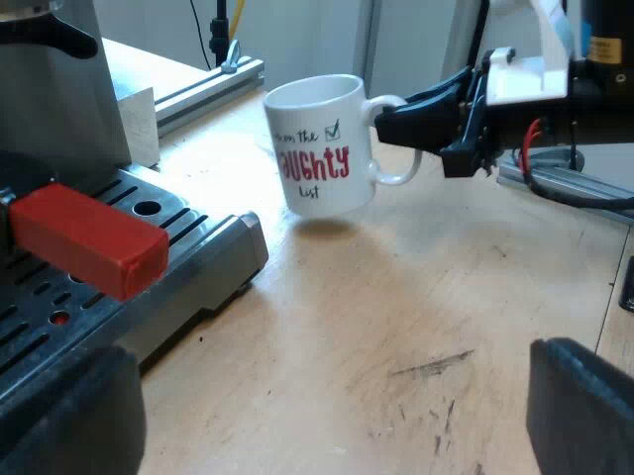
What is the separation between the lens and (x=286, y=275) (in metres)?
0.475

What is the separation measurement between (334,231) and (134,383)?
1.374ft

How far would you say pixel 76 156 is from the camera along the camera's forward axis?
1.426 feet

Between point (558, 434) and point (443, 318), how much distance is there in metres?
0.349

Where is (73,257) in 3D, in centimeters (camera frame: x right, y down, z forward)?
(-7.5, 0.2, 18.0)

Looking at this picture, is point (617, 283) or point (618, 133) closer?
point (618, 133)

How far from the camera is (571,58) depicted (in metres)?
0.382

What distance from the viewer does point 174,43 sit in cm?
156.5

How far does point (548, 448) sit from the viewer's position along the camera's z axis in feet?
0.364

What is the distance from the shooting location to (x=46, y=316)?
1.115ft

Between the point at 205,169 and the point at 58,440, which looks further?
the point at 205,169

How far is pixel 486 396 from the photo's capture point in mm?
395

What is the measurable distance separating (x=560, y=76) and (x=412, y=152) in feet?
0.924

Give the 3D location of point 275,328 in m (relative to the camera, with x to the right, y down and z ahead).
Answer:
(-0.035, 0.054, 0.427)

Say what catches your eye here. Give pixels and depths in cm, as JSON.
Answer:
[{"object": "counter", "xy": [416, 327], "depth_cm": 44.1}, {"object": "mug", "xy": [317, 149], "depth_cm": 46.2}]

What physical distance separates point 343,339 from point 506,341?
0.393 ft

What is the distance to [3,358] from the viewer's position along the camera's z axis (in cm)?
31.3

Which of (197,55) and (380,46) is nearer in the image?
(380,46)
